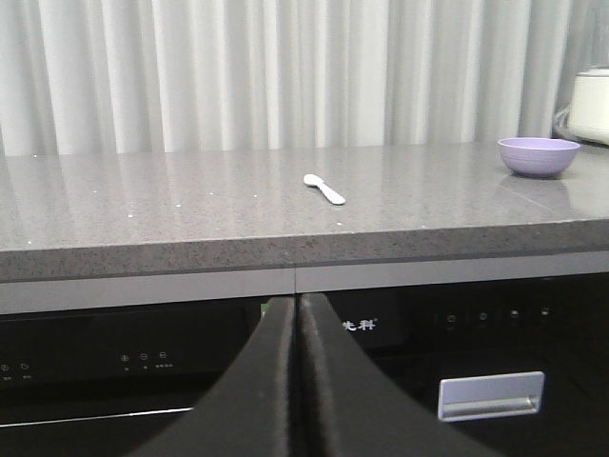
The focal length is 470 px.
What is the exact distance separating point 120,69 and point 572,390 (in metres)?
1.113

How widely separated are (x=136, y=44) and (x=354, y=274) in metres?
0.842

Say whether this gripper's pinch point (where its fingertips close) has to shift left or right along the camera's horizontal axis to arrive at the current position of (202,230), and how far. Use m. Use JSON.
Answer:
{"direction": "left", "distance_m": 0.119}

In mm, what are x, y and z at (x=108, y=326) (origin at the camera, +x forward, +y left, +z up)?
(603, 237, -149)

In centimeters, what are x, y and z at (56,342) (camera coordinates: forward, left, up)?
(60.6, 30.3, -17.0)

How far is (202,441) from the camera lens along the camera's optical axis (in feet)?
0.201

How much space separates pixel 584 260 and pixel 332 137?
27.27 inches

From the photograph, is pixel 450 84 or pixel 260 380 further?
pixel 450 84

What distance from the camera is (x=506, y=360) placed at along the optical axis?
27.72 inches

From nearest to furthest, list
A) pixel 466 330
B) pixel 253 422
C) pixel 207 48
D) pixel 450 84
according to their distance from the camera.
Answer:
pixel 253 422
pixel 466 330
pixel 207 48
pixel 450 84

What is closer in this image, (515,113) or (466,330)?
(466,330)

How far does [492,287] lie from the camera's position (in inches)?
26.16

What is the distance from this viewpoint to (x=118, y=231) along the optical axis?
612mm

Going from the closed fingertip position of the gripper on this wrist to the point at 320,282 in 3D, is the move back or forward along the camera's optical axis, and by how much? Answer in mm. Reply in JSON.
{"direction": "forward", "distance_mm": 497}

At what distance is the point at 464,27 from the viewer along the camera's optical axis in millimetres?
1179

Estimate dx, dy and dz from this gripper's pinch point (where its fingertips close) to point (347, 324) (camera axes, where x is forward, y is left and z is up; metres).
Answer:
(0.536, -0.074, -0.131)

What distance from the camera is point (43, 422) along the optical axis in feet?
2.028

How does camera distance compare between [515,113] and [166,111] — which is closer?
[166,111]

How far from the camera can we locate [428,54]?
1.176 m

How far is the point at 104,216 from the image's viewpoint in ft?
2.226

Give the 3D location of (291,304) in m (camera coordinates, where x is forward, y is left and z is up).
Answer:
(0.117, 0.001, -0.024)

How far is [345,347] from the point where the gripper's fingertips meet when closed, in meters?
0.036

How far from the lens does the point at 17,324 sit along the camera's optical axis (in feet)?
1.942

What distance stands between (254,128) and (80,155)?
16.98 inches

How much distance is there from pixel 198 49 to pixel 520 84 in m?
0.822

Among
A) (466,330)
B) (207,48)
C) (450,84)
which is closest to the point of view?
(466,330)
